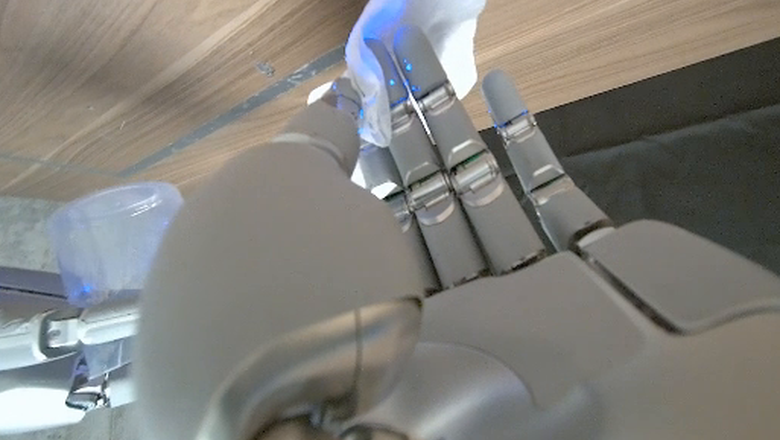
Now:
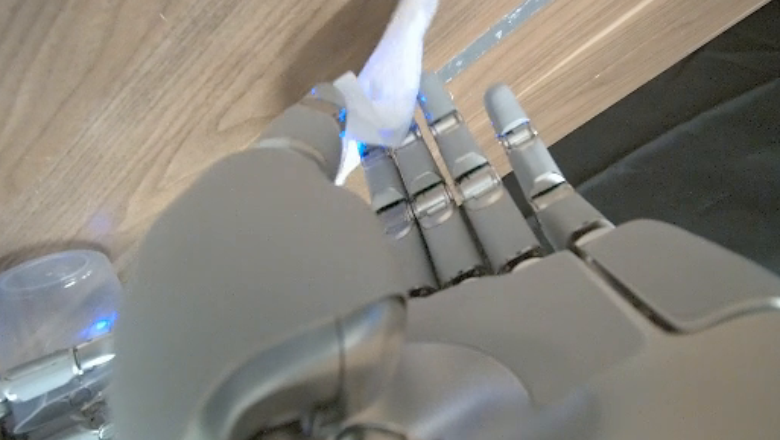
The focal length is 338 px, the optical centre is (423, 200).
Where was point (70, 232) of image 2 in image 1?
[147, 2]
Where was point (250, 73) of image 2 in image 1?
out of view
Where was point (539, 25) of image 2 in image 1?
out of view
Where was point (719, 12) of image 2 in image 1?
out of view
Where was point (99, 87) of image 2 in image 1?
out of view
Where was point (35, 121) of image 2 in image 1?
out of view
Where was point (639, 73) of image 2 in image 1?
out of view
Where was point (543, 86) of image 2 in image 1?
out of view
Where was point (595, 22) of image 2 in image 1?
out of view
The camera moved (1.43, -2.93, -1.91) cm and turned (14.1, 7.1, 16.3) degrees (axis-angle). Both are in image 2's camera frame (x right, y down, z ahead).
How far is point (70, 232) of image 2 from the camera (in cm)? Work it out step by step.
In image 1: (147, 2)
Lens distortion: small, but non-square pixels can throw off triangulation
Depth ≈ 25.5 cm
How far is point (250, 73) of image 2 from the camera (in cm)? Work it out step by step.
In image 1: out of view, so can't triangulate
Depth ≈ 21.2 cm
